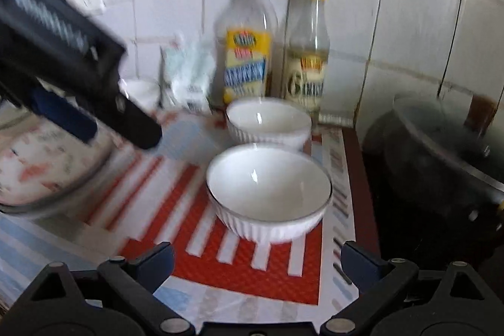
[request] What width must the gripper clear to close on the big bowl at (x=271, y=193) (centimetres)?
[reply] 11.0
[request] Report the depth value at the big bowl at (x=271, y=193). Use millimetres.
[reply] 286
